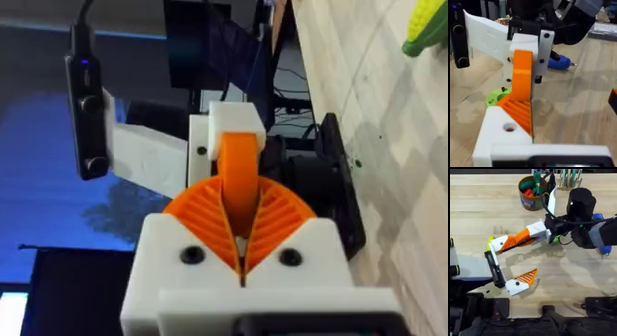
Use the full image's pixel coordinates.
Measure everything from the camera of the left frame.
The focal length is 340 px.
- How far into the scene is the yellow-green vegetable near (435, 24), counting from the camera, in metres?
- 0.241 metres
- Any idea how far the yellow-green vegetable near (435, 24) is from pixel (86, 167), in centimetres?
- 32.0 centimetres
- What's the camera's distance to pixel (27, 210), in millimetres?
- 2480 millimetres
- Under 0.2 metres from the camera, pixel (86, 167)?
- no
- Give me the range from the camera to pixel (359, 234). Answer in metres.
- 0.376 metres
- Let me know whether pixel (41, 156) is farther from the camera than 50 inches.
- yes
